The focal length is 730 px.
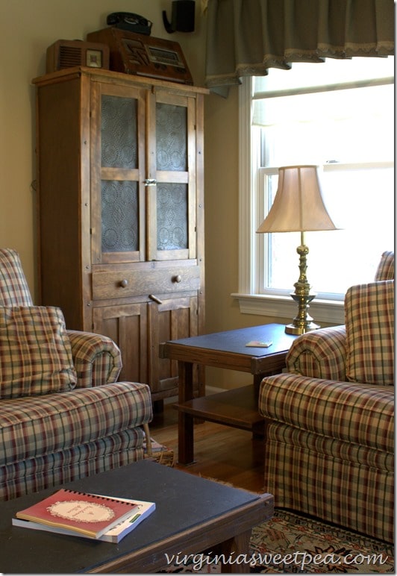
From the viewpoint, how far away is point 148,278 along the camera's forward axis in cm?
385

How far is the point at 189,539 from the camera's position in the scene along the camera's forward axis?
167 centimetres

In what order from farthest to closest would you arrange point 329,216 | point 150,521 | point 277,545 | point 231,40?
point 231,40
point 329,216
point 277,545
point 150,521

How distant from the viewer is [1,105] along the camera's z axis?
3.72 m

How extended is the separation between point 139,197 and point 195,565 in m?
2.06

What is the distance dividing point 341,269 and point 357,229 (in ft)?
0.79

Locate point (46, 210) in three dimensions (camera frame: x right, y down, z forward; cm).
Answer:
(-79, -40, 378)

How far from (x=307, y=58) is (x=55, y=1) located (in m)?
1.39

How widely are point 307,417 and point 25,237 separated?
1.94 meters

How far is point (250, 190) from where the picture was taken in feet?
14.2

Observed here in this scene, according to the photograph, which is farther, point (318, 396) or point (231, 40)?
point (231, 40)

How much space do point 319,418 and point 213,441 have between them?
1.14 m

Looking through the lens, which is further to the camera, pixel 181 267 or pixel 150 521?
pixel 181 267

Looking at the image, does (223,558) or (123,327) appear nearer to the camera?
(223,558)

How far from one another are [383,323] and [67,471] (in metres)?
1.30

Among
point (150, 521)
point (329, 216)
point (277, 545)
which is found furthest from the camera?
point (329, 216)

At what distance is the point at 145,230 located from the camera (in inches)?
151

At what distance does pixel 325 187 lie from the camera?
3604mm

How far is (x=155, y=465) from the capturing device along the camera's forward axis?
2121 mm

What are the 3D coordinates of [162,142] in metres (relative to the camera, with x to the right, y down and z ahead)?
(-0.19, -0.78, 3.90)

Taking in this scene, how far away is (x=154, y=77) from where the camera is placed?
3877mm

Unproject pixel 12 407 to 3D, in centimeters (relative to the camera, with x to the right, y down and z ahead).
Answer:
(-65, 42, 254)

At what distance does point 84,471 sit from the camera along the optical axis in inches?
104
